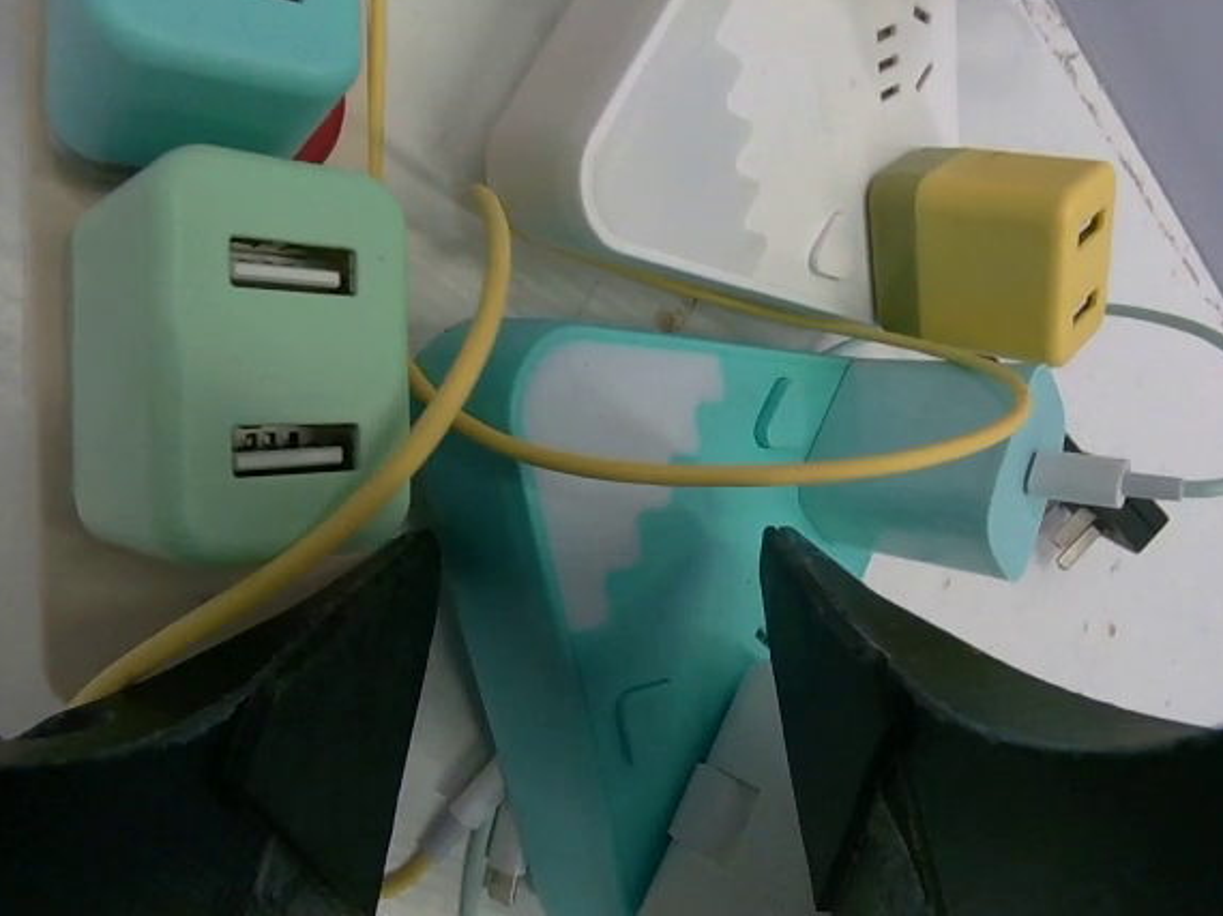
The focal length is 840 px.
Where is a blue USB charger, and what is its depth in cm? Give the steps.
Location: (196, 5)
Edges: (46, 27), (365, 27)
Span in the image = 365 - 46 = 319 px
Real span ~ 3.1 cm
Depth = focal length * real span / span in the image = 840 * 3.1 / 319 = 8.2 cm
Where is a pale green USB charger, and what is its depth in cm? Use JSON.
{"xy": [237, 348], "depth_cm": 7.8}
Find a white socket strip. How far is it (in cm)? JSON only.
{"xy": [698, 123], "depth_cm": 15.1}
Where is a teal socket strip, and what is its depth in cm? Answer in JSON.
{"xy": [593, 616], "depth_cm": 13.2}
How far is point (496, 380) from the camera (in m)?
0.125
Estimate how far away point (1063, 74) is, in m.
0.342
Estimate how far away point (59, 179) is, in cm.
13.2
